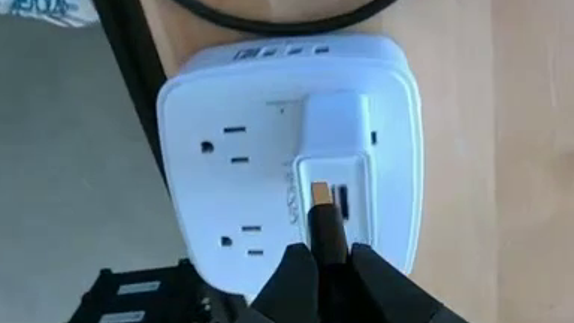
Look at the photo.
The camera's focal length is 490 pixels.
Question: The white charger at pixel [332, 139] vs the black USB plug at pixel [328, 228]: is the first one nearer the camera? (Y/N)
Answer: N

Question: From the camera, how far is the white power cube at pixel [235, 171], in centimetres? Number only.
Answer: 19.4

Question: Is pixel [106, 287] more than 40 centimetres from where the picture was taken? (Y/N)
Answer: Y

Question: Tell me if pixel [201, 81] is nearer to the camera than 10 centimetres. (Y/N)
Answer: N

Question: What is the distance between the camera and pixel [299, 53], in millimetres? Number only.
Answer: 182

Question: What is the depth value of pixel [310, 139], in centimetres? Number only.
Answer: 14.9

